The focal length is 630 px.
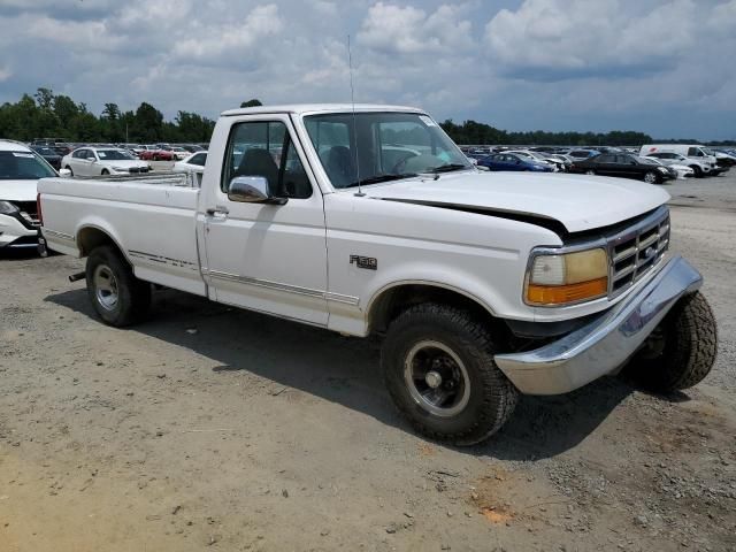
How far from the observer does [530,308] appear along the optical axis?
10.7 feet

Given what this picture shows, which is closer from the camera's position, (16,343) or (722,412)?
(722,412)

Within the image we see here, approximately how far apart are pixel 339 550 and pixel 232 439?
1301 millimetres

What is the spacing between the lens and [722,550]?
9.56ft

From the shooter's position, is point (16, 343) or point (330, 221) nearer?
point (330, 221)

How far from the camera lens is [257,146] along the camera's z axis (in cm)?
464

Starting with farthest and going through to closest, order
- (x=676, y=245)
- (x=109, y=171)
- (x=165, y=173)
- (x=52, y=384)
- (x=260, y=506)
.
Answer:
1. (x=109, y=171)
2. (x=676, y=245)
3. (x=165, y=173)
4. (x=52, y=384)
5. (x=260, y=506)

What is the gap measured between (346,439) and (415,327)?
0.89 metres

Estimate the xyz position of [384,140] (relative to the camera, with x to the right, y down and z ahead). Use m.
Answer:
(0.13, -1.03, 4.77)

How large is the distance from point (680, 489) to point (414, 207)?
2.12 metres

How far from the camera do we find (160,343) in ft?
19.2

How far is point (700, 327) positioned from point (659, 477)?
130 centimetres

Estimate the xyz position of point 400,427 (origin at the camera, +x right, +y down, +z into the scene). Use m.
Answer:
(0.22, 1.00, 4.12)

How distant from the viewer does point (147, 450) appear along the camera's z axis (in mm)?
3879

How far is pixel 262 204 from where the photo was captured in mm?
4438

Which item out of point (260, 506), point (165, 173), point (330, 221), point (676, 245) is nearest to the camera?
point (260, 506)

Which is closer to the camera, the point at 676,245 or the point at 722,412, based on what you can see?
the point at 722,412

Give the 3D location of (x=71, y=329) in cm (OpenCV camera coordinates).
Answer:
(-296, 53, 625)

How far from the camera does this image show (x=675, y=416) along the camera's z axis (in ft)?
13.9

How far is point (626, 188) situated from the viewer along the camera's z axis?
4137 millimetres

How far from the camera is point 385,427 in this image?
4.13 m

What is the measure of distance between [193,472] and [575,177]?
3.23 metres

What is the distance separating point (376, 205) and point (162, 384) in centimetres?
234
